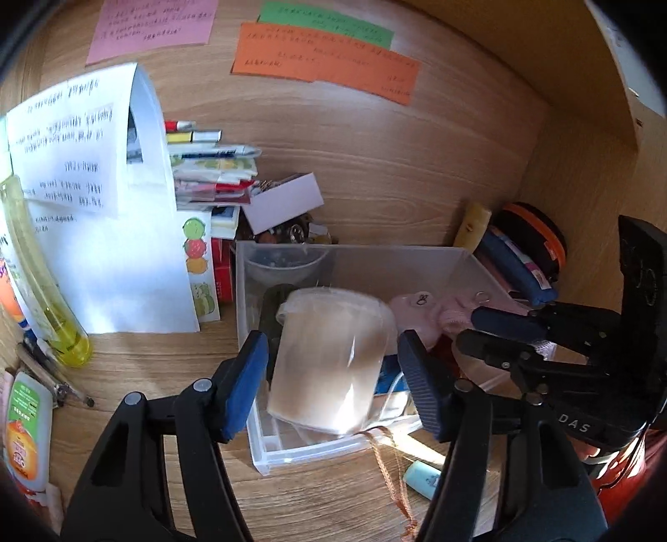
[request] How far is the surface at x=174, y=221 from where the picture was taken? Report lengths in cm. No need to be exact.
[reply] 14 centimetres.
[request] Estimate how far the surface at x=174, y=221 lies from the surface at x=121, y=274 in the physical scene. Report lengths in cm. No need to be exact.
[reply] 7 centimetres.
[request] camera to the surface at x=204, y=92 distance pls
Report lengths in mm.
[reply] 186 millimetres.
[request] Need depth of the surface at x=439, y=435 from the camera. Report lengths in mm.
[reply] 62 millimetres.
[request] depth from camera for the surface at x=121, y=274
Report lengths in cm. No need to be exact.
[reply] 15 centimetres.
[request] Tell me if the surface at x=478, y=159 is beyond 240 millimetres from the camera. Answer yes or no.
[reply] Yes.
